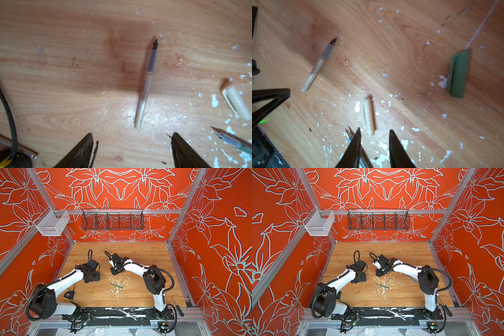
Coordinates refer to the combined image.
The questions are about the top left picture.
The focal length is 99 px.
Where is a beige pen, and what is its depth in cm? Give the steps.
Position in the image: (145, 85)
Edges: (136, 129), (157, 41)
Apparent size = √((157 − 136)² + (129 − 41)²) = 90 px
Physical size ≈ 12.4 cm
Distance = focal length × physical size ÷ apparent size = 99 × 12.4 ÷ 90 = 13.6 cm
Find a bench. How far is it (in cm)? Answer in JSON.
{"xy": [57, 91], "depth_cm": 15.0}
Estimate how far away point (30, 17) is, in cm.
13.2
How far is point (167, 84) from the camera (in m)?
0.146
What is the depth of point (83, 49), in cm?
13.8
